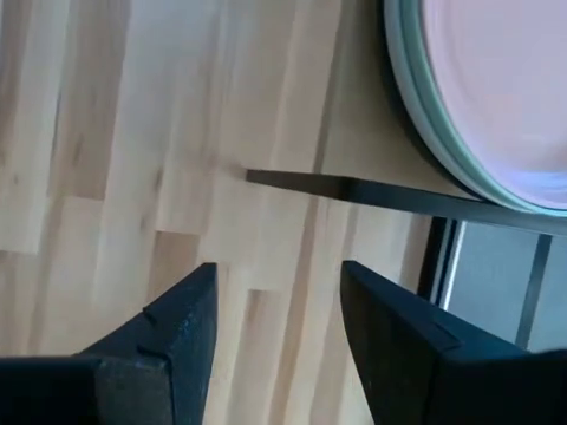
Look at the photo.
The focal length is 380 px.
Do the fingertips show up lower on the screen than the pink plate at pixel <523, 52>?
yes
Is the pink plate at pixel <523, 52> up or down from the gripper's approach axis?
up
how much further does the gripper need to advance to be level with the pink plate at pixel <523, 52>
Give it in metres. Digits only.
0.098
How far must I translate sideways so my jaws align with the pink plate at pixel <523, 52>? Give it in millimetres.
right 120
